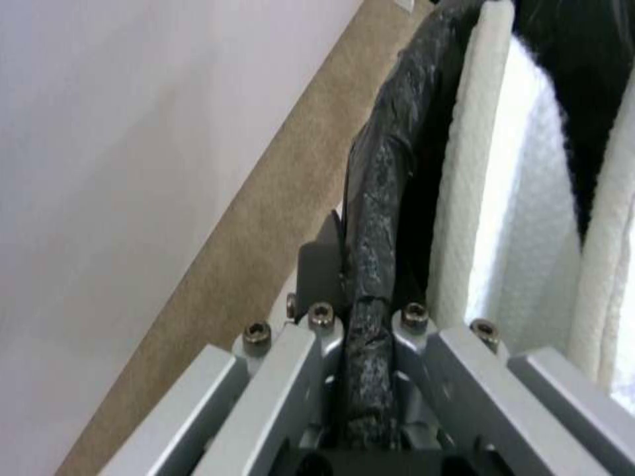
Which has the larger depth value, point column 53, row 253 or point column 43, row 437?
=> Point column 43, row 437.
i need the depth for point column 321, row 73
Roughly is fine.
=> 76 cm.
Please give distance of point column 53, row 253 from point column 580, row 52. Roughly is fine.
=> 41 cm.
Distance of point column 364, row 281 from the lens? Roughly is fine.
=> 11 cm.
